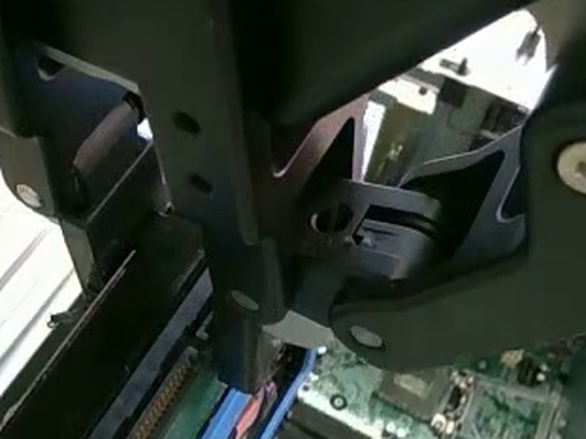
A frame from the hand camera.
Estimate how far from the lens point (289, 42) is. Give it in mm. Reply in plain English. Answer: It's about 76mm away.
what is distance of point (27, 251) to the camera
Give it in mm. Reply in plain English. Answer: 547mm from the camera.
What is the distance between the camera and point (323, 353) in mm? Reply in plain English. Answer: Maybe 502mm.
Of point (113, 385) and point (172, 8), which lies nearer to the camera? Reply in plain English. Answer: I'd say point (172, 8).
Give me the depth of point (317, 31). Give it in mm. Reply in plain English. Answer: Looks like 74mm.
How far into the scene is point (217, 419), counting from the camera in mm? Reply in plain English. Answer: Somewhere near 154mm.
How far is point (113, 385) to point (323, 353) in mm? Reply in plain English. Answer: My estimate is 380mm.
